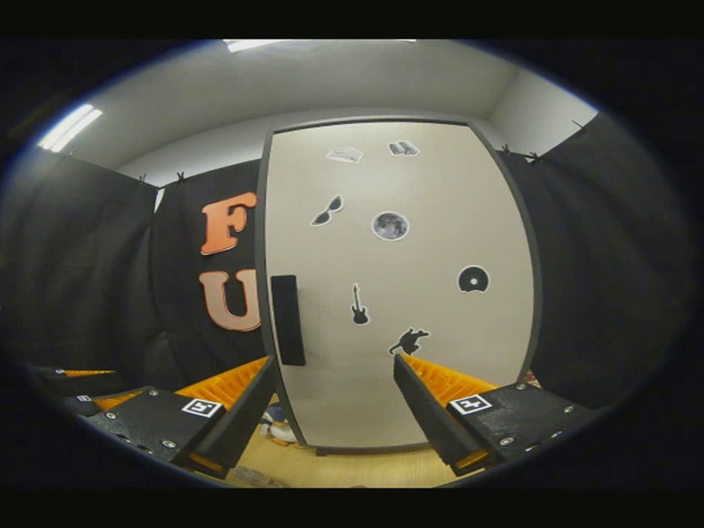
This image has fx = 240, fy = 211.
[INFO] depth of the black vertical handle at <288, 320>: 0.294 meters
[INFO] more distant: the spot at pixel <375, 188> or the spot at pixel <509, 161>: the spot at pixel <509, 161>
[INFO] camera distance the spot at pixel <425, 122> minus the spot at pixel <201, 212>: -0.571 meters
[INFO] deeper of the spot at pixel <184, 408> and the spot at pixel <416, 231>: the spot at pixel <416, 231>
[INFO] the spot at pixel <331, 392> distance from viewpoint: 0.287 meters
